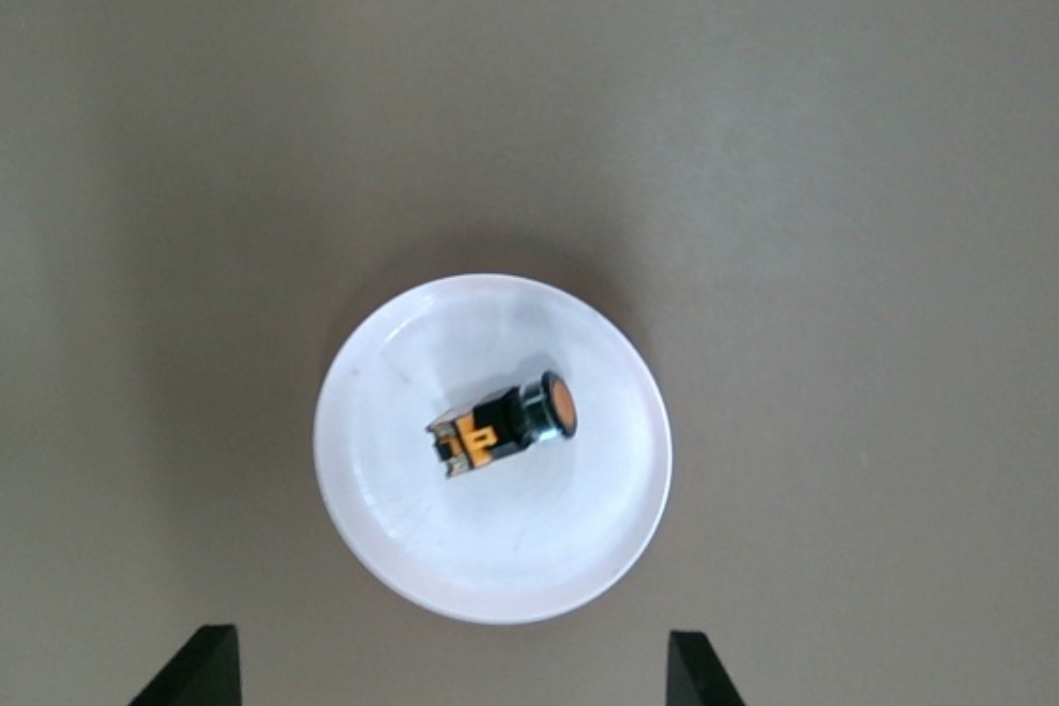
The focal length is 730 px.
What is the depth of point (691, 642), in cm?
13.8
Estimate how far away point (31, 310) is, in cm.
41.3
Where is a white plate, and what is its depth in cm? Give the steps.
Position in the image: (514, 540)
Edges: (314, 449), (671, 449)
Size in pixels = 671 - 314 = 357 px
Physical size ≈ 18.6 cm
Distance = focal length · physical size / size in pixels = 730 · 18.6 / 357 = 38.0 cm
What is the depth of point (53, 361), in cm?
41.8
